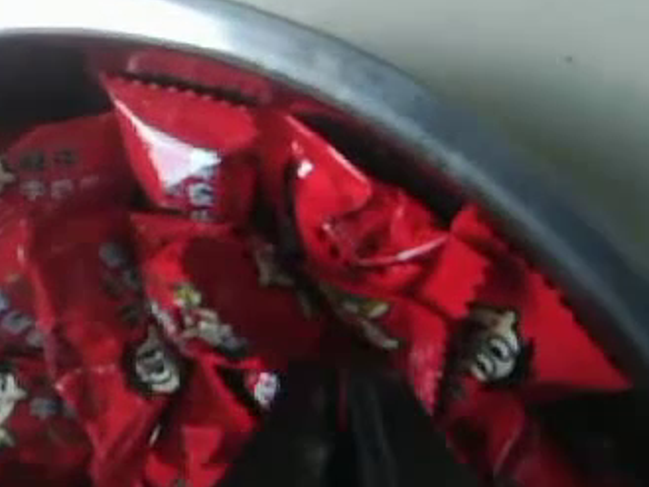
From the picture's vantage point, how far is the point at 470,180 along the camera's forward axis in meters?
0.12

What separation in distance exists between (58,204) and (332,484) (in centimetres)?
7.7

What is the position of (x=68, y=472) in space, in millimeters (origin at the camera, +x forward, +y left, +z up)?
(154, 39, -35)

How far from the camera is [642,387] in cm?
11.4

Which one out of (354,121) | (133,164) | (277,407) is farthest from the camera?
(133,164)

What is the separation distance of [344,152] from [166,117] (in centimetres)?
3.0

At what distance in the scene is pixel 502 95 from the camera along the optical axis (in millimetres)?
150

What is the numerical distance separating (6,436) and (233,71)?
67 mm

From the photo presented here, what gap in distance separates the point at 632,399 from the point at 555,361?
1.0 cm

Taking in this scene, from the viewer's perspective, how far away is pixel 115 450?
15.2 cm

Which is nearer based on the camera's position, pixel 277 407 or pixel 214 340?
pixel 277 407

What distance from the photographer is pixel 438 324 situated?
5.03 inches

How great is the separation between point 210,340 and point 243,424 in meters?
0.02

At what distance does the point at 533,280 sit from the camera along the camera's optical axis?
12.4 centimetres

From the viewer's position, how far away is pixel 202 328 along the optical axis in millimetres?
136

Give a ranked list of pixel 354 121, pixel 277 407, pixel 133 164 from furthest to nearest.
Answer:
pixel 133 164 → pixel 354 121 → pixel 277 407

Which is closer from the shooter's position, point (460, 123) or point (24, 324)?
point (460, 123)

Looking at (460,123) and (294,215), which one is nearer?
(460,123)

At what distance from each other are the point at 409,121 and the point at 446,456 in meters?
0.04

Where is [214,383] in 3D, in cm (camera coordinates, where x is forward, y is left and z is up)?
(15.1, 1.7, -2.1)

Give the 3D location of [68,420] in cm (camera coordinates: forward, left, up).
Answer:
(15.4, 4.0, -2.7)

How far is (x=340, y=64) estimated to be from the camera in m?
0.12

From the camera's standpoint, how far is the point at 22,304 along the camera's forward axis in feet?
0.51
